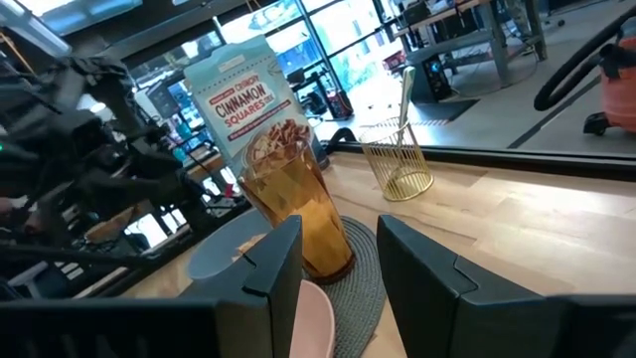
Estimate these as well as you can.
Compare the depth of the surface at x=22, y=190 and the surface at x=312, y=56. Which is farther? Use a full sentence.
Depth comparison of the surface at x=22, y=190 and the surface at x=312, y=56: the farther is the surface at x=312, y=56.
Find the distance between the surface at x=320, y=61 and the surface at x=345, y=82. I need it in m. Use a full sentence.
From the surface at x=320, y=61 to the surface at x=345, y=82 it is 0.40 m.
At what distance from the camera does the surface at x=186, y=50 appear in m? Use a full sentence.
Along the camera's viewing axis, the surface at x=186, y=50 is 3.82 m out.
Could you estimate how far the surface at x=320, y=61 is from the camera in m? Use a full sentence.
From the lens, the surface at x=320, y=61 is about 3.99 m away.
What is the depth value of the surface at x=143, y=61 in m? Use a full sentence.
From the viewpoint of this photo, the surface at x=143, y=61 is 3.72 m away.
